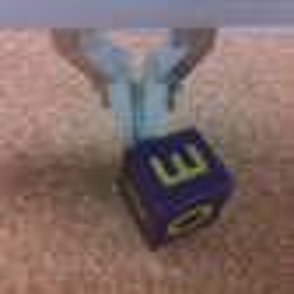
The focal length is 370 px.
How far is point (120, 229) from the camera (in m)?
0.17
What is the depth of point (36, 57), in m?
0.26
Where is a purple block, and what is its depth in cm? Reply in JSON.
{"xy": [176, 183], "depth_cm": 14.9}
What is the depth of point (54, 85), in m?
0.24
